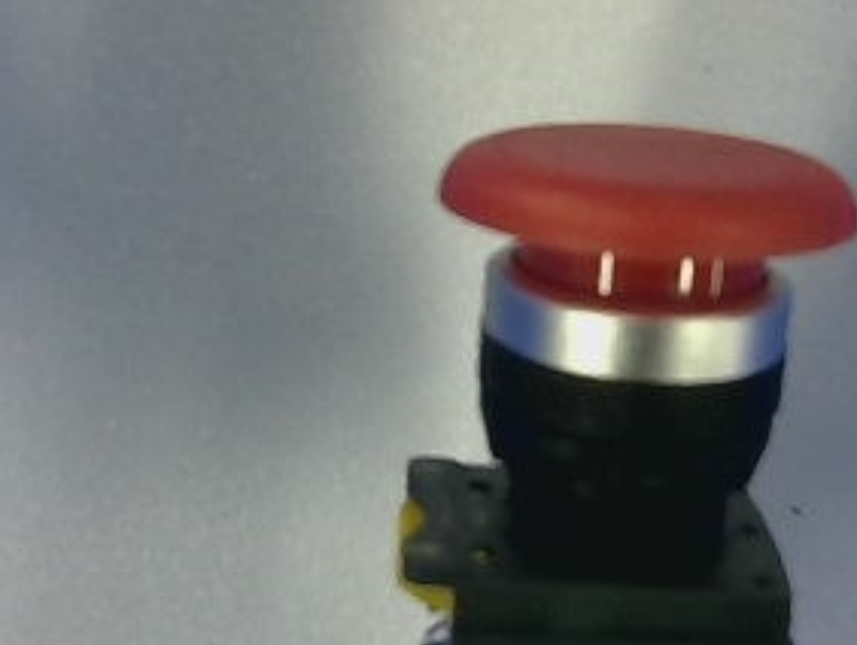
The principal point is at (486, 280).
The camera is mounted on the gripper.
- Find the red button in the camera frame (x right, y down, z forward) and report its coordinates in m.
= (0.013, -0.006, 0.128)
